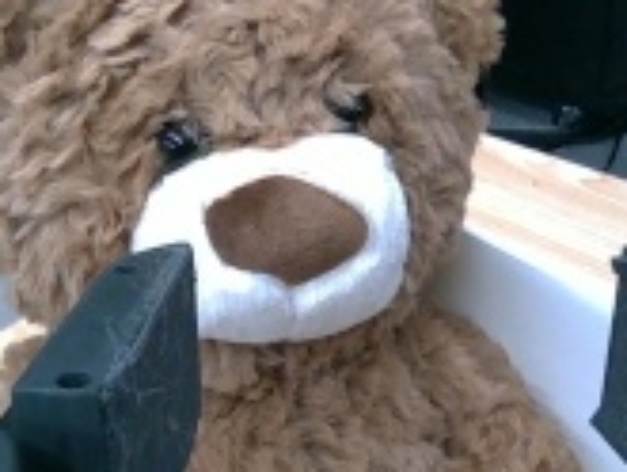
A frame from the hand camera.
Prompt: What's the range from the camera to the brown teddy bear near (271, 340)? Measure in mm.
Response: Approx. 187 millimeters.

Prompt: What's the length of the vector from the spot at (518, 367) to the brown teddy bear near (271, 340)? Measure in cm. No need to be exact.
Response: Approx. 9 centimeters.

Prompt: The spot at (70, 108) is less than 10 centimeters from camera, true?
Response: No.

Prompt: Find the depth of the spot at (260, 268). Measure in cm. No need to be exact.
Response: Approx. 17 centimeters.

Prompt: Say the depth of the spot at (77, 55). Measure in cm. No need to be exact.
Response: Approx. 19 centimeters.

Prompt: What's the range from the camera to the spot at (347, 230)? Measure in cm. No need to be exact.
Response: Approx. 17 centimeters.

